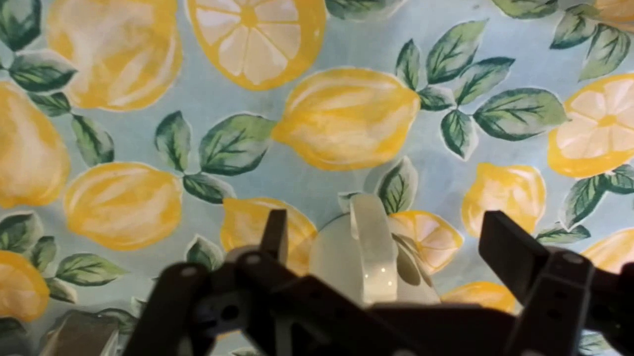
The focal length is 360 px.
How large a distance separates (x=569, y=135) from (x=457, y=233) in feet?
0.321

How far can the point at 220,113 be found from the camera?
22.1 cm

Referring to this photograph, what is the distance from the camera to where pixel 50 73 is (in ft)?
0.679

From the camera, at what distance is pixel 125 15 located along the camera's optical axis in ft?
0.633

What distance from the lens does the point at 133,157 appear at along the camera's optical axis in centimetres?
23.4

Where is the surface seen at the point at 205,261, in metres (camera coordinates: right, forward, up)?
(-0.087, 0.280, -0.064)

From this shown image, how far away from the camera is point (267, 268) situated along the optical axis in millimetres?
110

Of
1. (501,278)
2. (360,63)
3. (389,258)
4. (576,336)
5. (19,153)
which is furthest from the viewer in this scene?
(19,153)

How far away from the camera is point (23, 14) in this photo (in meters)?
0.192

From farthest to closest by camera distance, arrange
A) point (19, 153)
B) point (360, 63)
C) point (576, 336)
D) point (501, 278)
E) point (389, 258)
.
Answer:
point (19, 153) → point (360, 63) → point (389, 258) → point (501, 278) → point (576, 336)

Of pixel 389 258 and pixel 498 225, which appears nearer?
pixel 498 225

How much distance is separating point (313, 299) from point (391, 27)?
16.3cm

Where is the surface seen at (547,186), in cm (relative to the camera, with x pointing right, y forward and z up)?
(16.0, 25.3, -0.5)

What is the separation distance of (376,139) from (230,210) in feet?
0.370

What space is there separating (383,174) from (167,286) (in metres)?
0.171

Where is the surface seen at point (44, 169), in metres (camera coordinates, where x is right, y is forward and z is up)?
(-0.178, 0.236, 0.006)

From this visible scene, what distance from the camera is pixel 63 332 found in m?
0.300

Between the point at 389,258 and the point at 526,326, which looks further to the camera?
the point at 389,258

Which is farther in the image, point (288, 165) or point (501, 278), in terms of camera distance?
point (288, 165)

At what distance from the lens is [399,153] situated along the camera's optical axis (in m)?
0.237

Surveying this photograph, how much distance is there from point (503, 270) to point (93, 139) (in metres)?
0.237

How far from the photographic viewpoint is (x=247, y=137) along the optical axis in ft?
0.753

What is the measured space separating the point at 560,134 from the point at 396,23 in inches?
5.17
